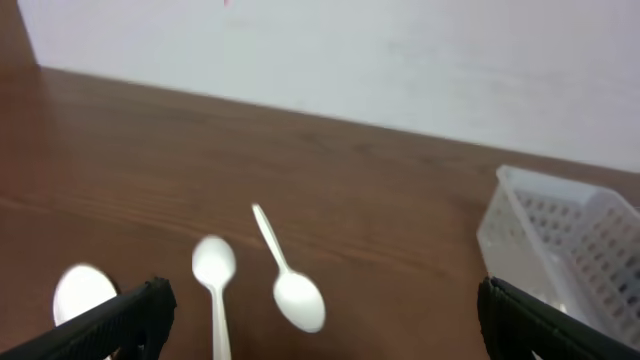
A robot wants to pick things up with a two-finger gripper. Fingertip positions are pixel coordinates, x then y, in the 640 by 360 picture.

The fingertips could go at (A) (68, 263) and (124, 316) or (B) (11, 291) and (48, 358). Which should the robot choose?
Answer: A

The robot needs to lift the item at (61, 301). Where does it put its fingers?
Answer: [[18, 320], [135, 273]]

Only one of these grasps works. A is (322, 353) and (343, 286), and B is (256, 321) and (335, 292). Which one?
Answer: B

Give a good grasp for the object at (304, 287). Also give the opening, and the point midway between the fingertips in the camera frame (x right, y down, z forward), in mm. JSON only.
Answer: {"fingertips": [[252, 313], [329, 282]], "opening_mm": 75, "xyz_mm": [-25, 99, 277]}

